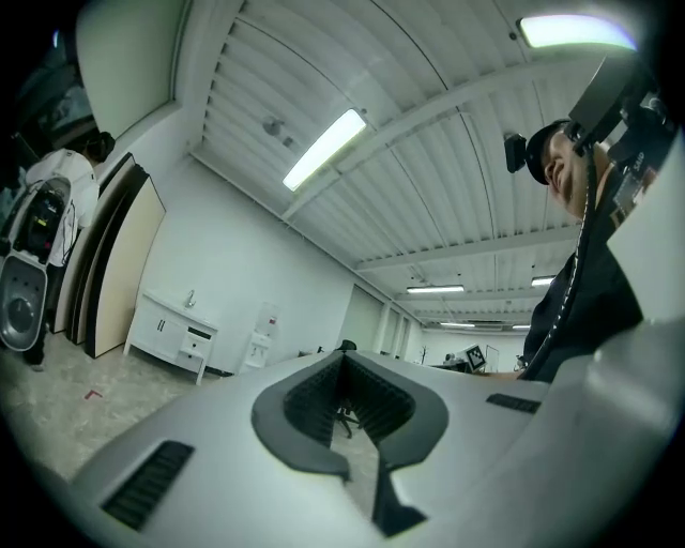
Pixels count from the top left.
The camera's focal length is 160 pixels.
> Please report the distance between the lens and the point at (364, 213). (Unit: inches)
95.3 in, roughly.
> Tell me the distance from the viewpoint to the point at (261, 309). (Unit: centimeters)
That's 223.7 cm.
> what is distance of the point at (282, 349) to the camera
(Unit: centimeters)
Roughly 266.1 cm.
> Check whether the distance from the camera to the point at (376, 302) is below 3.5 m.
No
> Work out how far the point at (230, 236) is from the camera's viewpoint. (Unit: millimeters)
Looks like 2301 mm.
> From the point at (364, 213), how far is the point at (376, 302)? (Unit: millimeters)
Just about 3141 mm.
